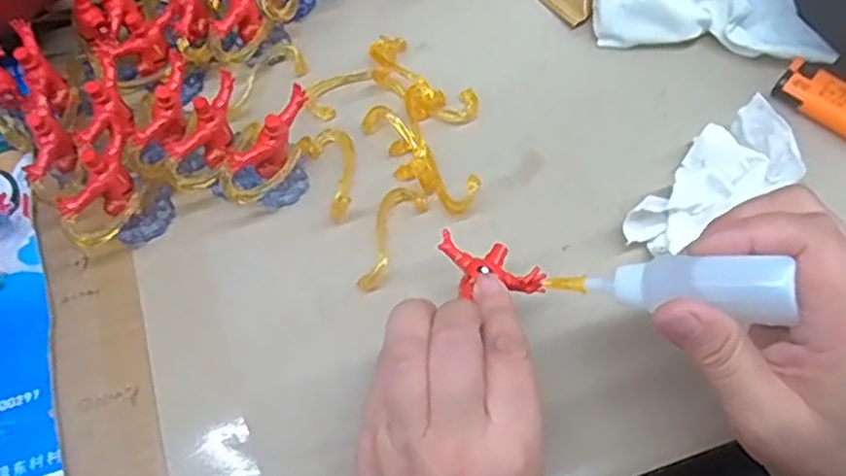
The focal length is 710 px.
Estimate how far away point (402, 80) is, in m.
0.378
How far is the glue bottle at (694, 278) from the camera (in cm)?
25.2
